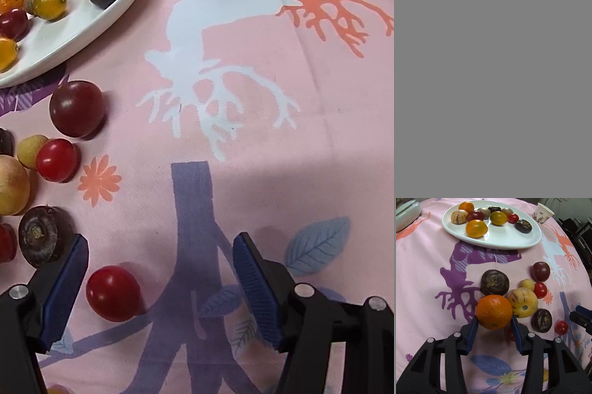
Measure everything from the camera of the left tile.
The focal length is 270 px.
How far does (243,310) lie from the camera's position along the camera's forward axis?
0.465ft

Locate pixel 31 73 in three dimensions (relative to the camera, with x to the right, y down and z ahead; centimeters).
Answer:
(-13.6, -10.1, 17.5)

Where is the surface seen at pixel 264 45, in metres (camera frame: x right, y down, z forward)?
(0.052, -0.108, 0.170)

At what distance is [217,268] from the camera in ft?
0.49

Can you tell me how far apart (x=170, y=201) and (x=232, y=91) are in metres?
0.08

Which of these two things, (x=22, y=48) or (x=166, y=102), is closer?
(x=166, y=102)

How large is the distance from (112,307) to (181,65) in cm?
16.7

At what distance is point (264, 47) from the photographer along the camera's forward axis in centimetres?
17.0

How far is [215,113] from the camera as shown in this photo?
16.8 centimetres

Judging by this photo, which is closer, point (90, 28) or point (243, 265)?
point (243, 265)

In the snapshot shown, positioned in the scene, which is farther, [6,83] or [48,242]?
[6,83]

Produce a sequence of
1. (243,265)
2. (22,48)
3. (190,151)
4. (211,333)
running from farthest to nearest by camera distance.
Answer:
(22,48), (190,151), (211,333), (243,265)

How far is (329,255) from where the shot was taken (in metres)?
0.14

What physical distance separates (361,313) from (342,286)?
65 mm

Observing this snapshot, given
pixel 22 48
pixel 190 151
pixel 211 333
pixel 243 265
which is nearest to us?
pixel 243 265

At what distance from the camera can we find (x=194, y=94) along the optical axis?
6.83 inches

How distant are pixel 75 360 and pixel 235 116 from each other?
7.67 inches

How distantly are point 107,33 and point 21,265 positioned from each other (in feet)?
0.70

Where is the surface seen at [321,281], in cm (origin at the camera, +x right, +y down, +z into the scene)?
(7.1, 4.9, 13.6)

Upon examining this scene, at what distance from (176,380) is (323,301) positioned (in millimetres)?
109

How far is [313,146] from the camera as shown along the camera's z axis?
0.15 meters

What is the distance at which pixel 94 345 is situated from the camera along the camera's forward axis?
14.7cm

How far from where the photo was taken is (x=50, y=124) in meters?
0.19
